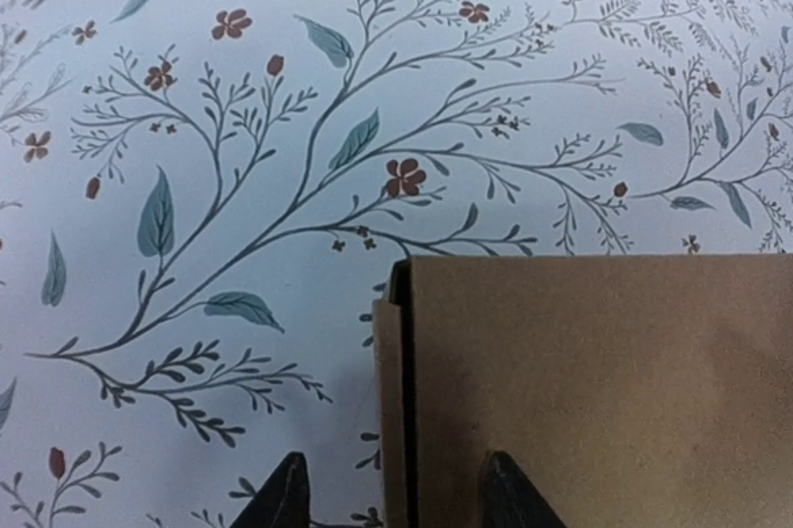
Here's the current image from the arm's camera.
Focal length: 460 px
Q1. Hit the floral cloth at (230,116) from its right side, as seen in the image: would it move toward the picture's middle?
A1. No

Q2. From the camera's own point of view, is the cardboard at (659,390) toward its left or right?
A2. Right

